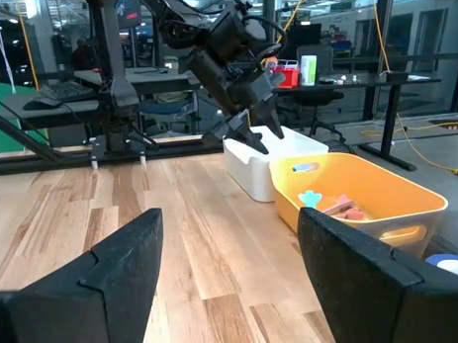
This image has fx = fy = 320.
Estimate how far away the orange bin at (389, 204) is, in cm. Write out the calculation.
Actual span ≈ 21.4 cm
Edges: (273, 182), (440, 216)
Span in pixels = sqrt((440 - 273)^2 + (216 - 182)^2) = 170 px
Distance from the camera = focal length * actual span / span in pixels = 320 * 21.4 / 170 = 40.3 cm
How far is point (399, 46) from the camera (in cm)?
418.9
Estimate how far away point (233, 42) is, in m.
0.48
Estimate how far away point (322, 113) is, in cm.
410.2
